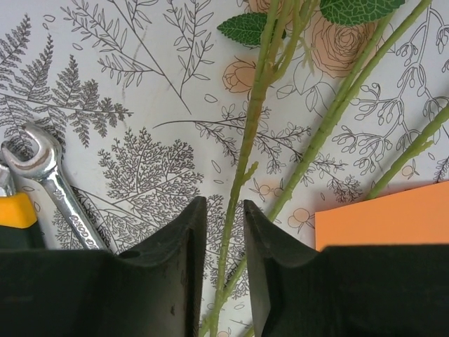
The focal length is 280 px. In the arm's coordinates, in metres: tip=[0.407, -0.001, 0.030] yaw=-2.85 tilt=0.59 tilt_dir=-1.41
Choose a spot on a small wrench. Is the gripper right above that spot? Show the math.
Small wrench: pixel (43, 168)
Where the gripper would land: (221, 190)
Error right in the image ≈ -0.101 m
Error up in the image ≈ 0.018 m
Image right, in the arm's axes = (cos(yaw), sin(yaw)) = (cos(-2.85), sin(-2.85)) = (-0.958, -0.287)
Image up, in the arm's axes = (-sin(yaw), cos(yaw)) = (0.287, -0.958)
Move = error right × image right + error up × image up = -0.101 × (-0.958, -0.287) + 0.018 × (0.287, -0.958) = (0.102, 0.012) m
Target = tip + move = (0.407, -0.001) + (0.102, 0.012) = (0.509, 0.011) m
Length of the move = √(0.102² + 0.012²) = 0.103 m
Lined up (within 0.02 m)? 0.103 ≥ 0.02, so no
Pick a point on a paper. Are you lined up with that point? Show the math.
Paper: pixel (412, 217)
Where the gripper would land: (221, 190)
Error right in the image ≈ 0.121 m
Error up in the image ≈ -0.020 m
Image right, in the arm's axes = (cos(yaw), sin(yaw)) = (cos(-2.85), sin(-2.85)) = (-0.958, -0.287)
Image up, in the arm's axes = (-sin(yaw), cos(yaw)) = (0.287, -0.958)
Move = error right × image right + error up × image up = 0.121 × (-0.958, -0.287) + (-0.020) × (0.287, -0.958) = (-0.122, -0.016) m
Target = tip + move = (0.407, -0.001) + (-0.122, -0.016) = (0.285, -0.017) m
Length of the move = √((-0.122)² + (-0.016)²) = 0.123 m
Lined up (within 0.02 m)? 0.123 ≥ 0.02, so no
